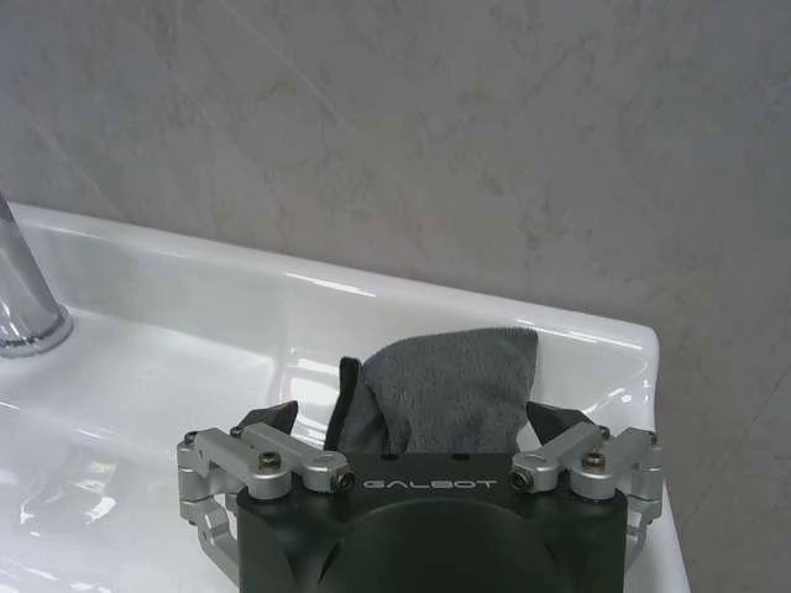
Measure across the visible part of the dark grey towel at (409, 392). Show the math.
Real size ≈ 9.8 cm
Edge pixels: (344, 392), (530, 392)
Apparent size = 530 - 344 = 186 px
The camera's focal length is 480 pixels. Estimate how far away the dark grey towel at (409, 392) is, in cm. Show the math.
Depth = focal length × real size / apparent size = 480 × 9.8 / 186 = 25.3 cm
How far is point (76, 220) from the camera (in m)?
0.341
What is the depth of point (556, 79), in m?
0.224
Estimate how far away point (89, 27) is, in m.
0.273
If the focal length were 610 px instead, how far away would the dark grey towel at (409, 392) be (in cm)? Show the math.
Depth = focal length × real size / apparent size = 610 × 9.8 / 186 = 32.1 cm
